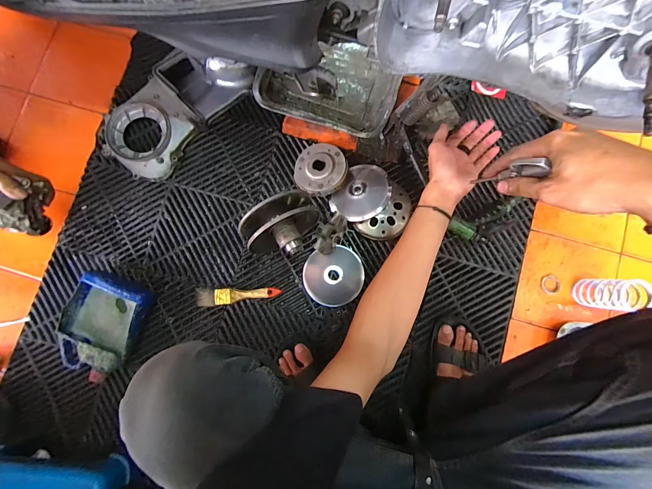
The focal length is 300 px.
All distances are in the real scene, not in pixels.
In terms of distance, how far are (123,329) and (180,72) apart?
22.36 inches

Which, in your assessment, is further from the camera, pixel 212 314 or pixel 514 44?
pixel 212 314

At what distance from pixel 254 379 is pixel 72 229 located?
2.120 feet

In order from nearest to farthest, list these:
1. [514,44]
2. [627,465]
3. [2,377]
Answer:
[627,465]
[514,44]
[2,377]

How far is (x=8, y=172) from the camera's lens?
1.490 ft

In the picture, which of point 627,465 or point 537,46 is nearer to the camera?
point 627,465

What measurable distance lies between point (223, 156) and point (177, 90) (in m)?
0.17

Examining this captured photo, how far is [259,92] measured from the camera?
64.3cm

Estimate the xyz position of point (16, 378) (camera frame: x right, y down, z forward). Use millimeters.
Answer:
(-647, 281, 638)

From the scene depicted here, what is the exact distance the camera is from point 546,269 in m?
0.65

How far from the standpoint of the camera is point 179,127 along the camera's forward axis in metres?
0.67

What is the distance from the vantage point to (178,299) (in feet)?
2.17

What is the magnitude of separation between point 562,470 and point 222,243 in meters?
0.64

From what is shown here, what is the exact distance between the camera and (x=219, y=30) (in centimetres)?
40.5

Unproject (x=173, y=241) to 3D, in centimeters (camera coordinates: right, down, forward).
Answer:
(-33.4, -0.6, 66.8)

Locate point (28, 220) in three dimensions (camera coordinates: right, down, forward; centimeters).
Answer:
(-44.9, -3.6, 46.1)

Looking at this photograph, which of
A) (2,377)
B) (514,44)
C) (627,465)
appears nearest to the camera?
(627,465)

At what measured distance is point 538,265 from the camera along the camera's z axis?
652 millimetres

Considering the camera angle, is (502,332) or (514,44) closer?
(514,44)

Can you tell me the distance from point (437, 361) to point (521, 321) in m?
0.20

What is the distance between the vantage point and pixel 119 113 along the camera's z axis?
2.186ft

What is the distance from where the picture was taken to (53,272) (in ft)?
2.16

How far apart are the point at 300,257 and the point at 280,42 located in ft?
1.30
